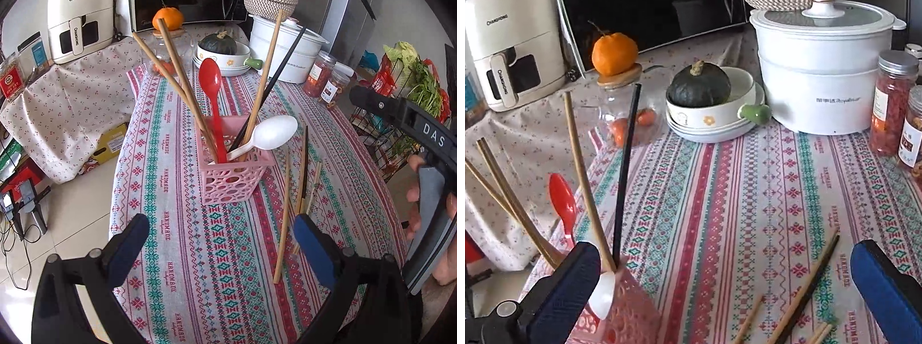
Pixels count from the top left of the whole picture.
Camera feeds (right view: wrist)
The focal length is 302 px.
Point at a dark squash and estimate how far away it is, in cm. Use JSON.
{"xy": [697, 85], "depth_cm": 45.0}
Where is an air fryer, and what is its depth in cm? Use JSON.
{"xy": [513, 47], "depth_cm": 48.6}
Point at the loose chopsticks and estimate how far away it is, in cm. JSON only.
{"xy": [774, 341], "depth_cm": 23.1}
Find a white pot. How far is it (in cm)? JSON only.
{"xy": [817, 76], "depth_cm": 38.4}
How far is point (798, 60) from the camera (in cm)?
38.2
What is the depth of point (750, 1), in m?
0.458
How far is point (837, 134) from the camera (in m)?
0.436
